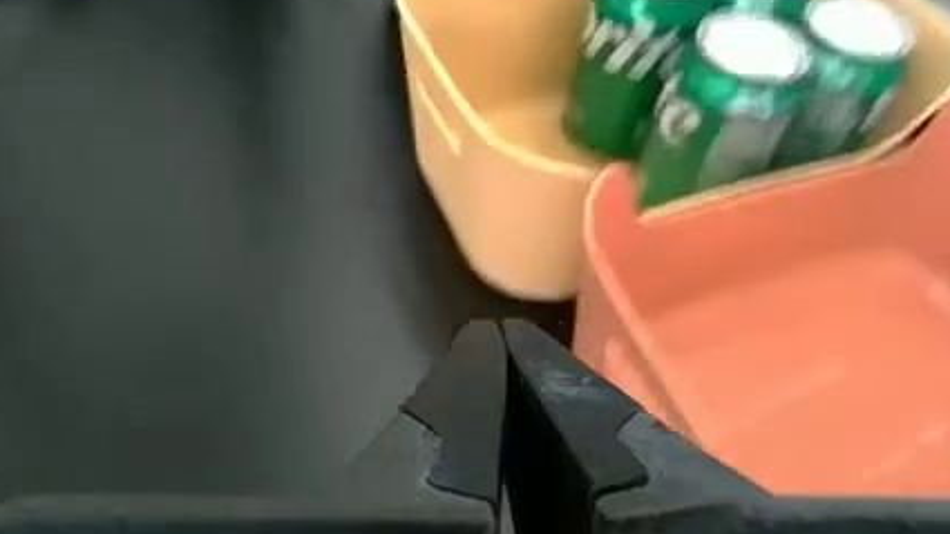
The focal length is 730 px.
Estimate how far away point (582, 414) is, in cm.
7.5
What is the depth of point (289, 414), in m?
0.341
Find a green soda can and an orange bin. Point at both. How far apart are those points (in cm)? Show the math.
Green soda can: at (732, 99), depth ~ 33.7 cm
Orange bin: at (859, 318), depth ~ 38.9 cm
Gap across the image ~ 14.1 cm
Depth gap = 38.9 - 33.7 = 5.2 cm
Distance = sqrt(gap across the image**2 + depth gap**2) = sqrt(14.1**2 + 5.2**2) = 15.0 cm
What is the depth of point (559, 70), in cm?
47.8
